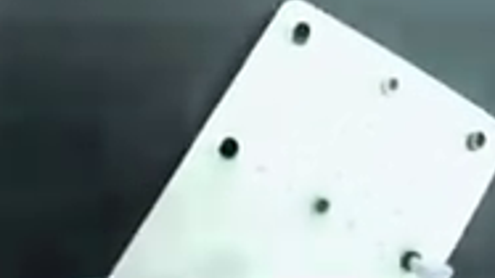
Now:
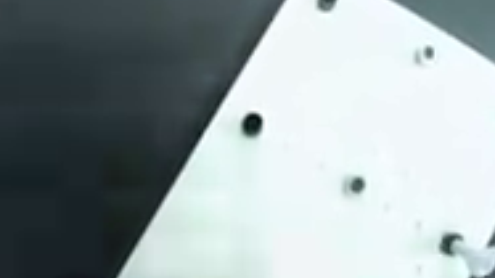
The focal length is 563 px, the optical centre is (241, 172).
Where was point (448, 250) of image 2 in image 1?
[407, 267]
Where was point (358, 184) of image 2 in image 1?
[323, 204]
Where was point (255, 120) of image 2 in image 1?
[231, 144]
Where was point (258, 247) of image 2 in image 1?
[230, 259]
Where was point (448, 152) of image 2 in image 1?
[410, 176]
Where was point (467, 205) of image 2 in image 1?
[426, 226]
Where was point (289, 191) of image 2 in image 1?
[261, 210]
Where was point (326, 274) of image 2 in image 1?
out of view
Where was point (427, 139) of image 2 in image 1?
[391, 164]
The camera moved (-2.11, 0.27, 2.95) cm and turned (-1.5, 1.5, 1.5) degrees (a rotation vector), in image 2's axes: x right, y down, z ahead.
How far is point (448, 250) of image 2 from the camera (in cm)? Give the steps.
Same point in image 1: (407, 267)
Lens distortion: too large to triangulate
Estimated depth ≈ 27.4 cm
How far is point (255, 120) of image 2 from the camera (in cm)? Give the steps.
Same point in image 1: (231, 144)
Lens distortion: small
Without the rotation = (231, 144) rotated by (1.5, -1.5, -1.5) degrees = (215, 130)
Disparity in x = 215 − 255 = -40 px
Pixels from centre = 215 − 241 = -26 px
Depth = (focal length × move right − pixels from centre × move ahead) / disparity = (563 × (-2.11) − (-26) × 2.95) / (-40) = (-1187.93 − (-76.7)) / (-40) = -1111.23 / (-40) = 27.8 cm
